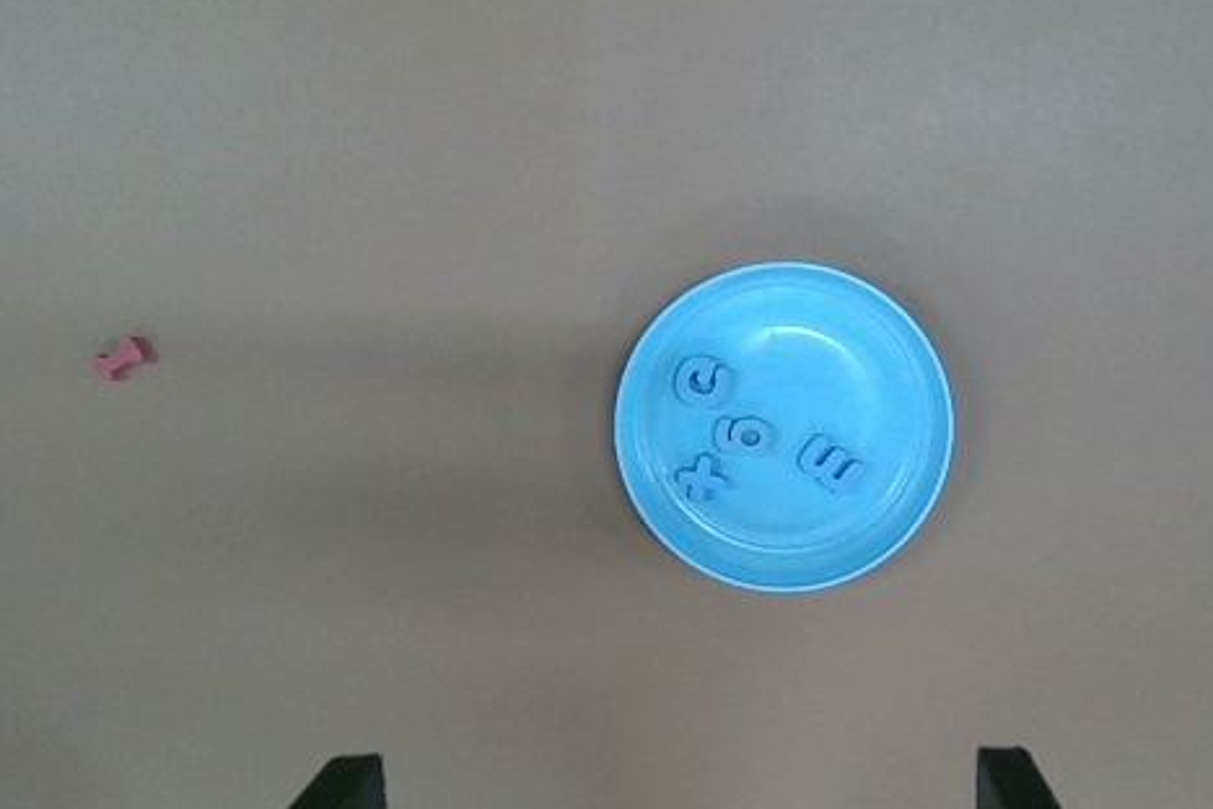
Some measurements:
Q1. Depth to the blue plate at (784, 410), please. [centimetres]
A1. 60.8 centimetres.

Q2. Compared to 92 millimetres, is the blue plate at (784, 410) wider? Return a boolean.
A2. True

